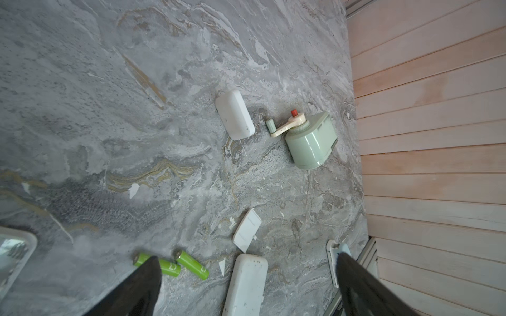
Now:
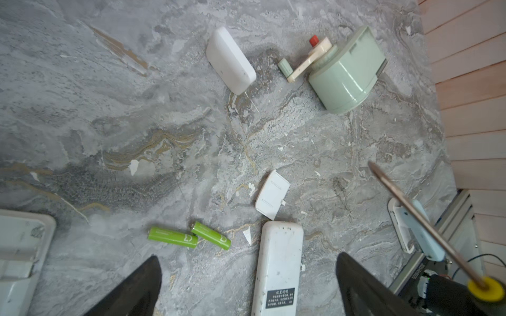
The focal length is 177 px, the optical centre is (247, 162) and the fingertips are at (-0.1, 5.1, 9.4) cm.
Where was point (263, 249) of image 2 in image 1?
[235, 280]
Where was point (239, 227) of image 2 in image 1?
[216, 258]
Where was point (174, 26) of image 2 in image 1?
[194, 74]
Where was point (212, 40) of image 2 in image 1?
[226, 96]
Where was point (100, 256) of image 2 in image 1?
[76, 282]
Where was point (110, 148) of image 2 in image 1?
[115, 169]
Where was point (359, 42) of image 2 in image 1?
[323, 123]
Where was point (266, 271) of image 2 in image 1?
[235, 301]
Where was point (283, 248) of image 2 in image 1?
[251, 280]
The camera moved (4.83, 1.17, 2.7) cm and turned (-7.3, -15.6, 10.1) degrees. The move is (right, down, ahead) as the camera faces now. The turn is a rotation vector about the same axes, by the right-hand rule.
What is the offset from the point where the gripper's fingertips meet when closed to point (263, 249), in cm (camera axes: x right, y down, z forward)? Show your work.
In image 1: (235, 280)
Lens distortion: small
Without the rotation = (235, 280) rotated by (7.3, 15.6, -10.1) degrees = (301, 249)
Shift in x = 301 − 263 = 38 px
Pixels from centre = 301 − 247 = 54 px
Depth = (focal length × move right − pixels from centre × move ahead) ÷ shift = (177 × 4.83 − 54 × 2.7) ÷ 38 = (854.91 − 145.8) ÷ 38 = 709.11 ÷ 38 = 18.7 cm
Right of the camera ≈ 1.7 cm
Down from the camera ≈ 8.5 cm
From the fingertips = (right, down, depth) − fingertips = (1.7, 8.5, 18.7) − (-0.1, 5.1, 9.4) = (1.8, 3.4, 9.3) cm
Between the fingers? no
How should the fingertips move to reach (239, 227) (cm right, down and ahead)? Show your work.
In image 1: (216, 258)
Lens distortion: small
Without the rotation = (216, 258) rotated by (7.3, 15.6, -10.1) degrees = (279, 230)
Shift in x = 279 − 239 = 40 px
Pixels from centre = 279 − 247 = 32 px
Depth = (focal length × move right − pixels from centre × move ahead) ÷ shift = (177 × 4.83 − 32 × 2.7) ÷ 40 = (854.91 − 86.4) ÷ 40 = 768.51 ÷ 40 = 19.2 cm
Right of the camera ≈ -0.8 cm
Down from the camera ≈ 6.5 cm
From the fingertips = (right, down, depth) − fingertips = (-0.8, 6.5, 19.2) − (-0.1, 5.1, 9.4) = (-0.7, 1.4, 9.8) cm
Between the fingers? no
